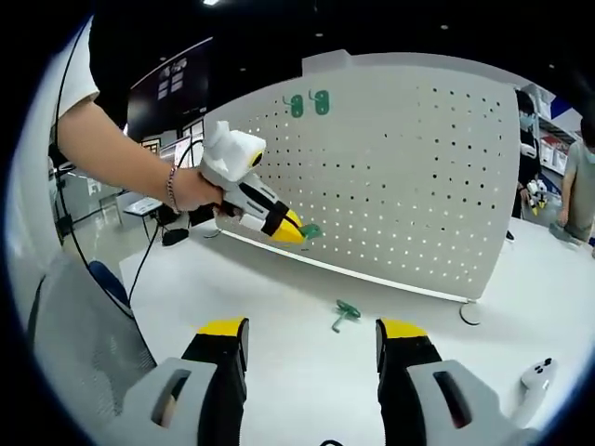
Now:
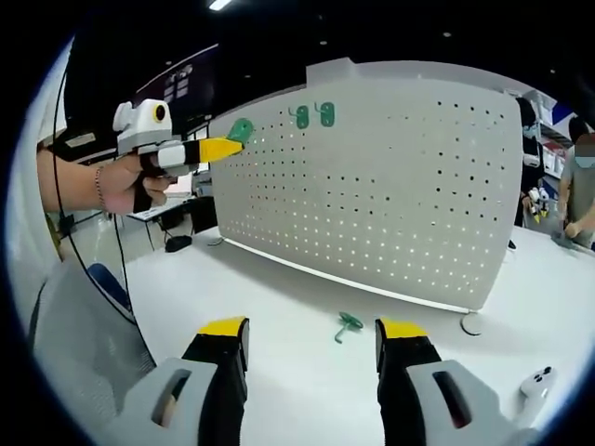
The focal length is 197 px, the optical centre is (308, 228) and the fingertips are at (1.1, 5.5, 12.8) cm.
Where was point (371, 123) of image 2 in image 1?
[366, 110]
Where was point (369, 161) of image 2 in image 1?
[364, 148]
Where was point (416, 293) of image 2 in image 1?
[414, 281]
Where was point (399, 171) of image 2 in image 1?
[395, 158]
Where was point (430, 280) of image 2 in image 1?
[428, 268]
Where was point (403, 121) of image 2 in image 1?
[398, 109]
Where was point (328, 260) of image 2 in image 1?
[325, 249]
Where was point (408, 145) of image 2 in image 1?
[404, 132]
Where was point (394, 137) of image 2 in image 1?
[390, 124]
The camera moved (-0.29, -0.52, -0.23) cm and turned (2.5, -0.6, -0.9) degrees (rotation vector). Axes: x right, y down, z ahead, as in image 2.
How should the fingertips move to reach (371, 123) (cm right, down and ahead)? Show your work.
Match in image 1: (366, 110)
Lens distortion: too large to triangulate
Estimated depth ≈ 25.9 cm
Right of the camera ≈ 9.6 cm
Down from the camera ≈ -16.1 cm
Offset = (right, down, depth) − fingertips = (9.6, -16.1, 25.9) − (1.1, 5.5, 12.8) = (8.5, -21.6, 13.1) cm
If I closed now, would that point be between the fingertips? no
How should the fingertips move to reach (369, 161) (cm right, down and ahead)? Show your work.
Match in image 1: (364, 148)
Lens distortion: small
With the camera's turn undone = (364, 148) rotated by (-2.5, 0.6, 0.9) degrees = (366, 159)
Shift in x = 366 − 369 = -3 px, too small to triangulate
Estimated depth ≈ 28.2 cm
Right of the camera ≈ 9.4 cm
Down from the camera ≈ -10.4 cm
Offset = (right, down, depth) − fingertips = (9.4, -10.4, 28.2) − (1.1, 5.5, 12.8) = (8.3, -15.9, 15.4) cm
If I closed now, would that point be between the fingertips? no
